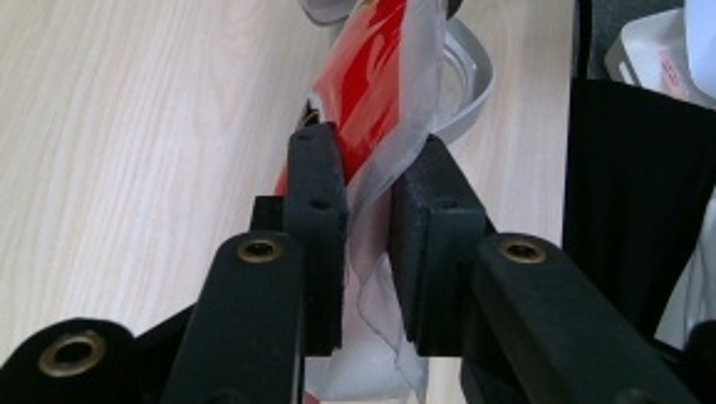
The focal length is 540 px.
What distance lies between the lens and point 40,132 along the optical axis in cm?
38.7

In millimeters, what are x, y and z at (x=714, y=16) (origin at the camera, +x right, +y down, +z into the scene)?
(633, -332, 970)

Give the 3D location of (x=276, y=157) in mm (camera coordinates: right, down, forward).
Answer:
(-59, -32, 381)

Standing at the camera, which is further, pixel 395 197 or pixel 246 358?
pixel 395 197

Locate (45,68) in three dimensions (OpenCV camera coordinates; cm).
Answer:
(-24.6, -10.5, 40.2)

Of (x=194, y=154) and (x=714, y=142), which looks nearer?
(x=194, y=154)

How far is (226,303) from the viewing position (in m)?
0.066

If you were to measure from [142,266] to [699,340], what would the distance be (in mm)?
350

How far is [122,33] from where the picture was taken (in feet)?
1.343

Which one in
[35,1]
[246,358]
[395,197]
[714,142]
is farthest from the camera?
[714,142]

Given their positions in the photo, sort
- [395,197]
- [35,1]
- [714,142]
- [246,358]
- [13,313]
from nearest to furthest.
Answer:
[246,358], [395,197], [13,313], [35,1], [714,142]

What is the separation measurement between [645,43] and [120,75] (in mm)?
950

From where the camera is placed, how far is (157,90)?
1.297 ft

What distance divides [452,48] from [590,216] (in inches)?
8.51

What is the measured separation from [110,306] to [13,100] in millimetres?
183

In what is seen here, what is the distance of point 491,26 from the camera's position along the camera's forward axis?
40.7cm

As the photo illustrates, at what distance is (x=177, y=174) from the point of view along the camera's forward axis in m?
0.378

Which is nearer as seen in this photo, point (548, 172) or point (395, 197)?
point (395, 197)

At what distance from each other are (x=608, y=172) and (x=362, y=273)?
0.401m

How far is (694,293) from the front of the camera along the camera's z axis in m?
0.396

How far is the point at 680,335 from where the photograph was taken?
39.7cm

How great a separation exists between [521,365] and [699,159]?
46.4 centimetres

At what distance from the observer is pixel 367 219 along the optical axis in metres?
0.103
